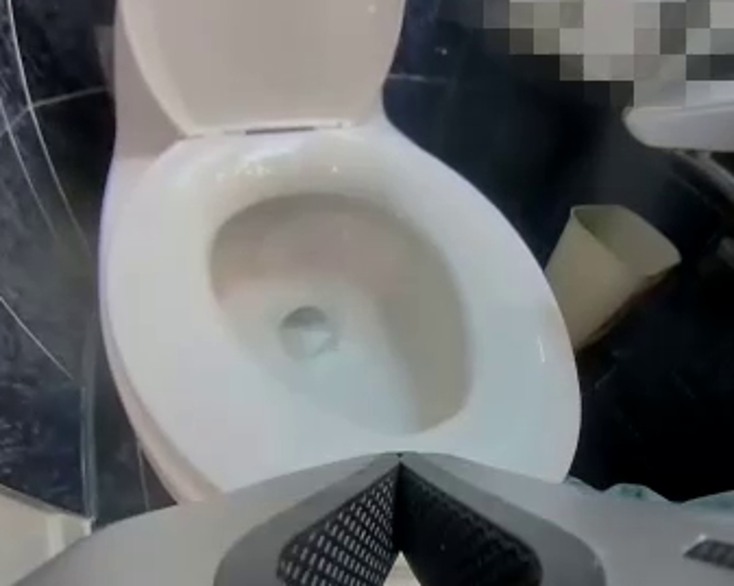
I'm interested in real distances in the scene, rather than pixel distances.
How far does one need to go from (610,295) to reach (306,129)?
59.6cm

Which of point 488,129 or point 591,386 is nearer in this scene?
point 591,386

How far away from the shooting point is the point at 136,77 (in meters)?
0.302

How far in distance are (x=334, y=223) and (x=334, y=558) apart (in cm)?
38.1

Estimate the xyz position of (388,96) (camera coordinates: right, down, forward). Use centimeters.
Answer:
(4.5, -46.2, 70.4)

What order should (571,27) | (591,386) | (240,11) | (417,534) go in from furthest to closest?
(591,386)
(571,27)
(240,11)
(417,534)

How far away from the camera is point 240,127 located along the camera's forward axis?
378 millimetres

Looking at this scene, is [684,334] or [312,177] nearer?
[312,177]

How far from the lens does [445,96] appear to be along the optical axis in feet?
2.467

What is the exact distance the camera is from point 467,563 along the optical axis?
7.2 centimetres

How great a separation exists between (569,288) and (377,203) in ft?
1.502

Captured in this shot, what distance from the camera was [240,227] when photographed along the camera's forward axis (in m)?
0.368

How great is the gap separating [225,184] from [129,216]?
10.4 centimetres

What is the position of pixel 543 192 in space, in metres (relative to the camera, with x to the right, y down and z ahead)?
(0.506, -0.291, 0.846)

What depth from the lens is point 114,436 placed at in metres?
0.532

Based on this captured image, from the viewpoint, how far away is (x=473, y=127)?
85.0 centimetres

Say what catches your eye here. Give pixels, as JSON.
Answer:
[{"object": "seat", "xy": [517, 327]}]

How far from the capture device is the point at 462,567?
0.073m
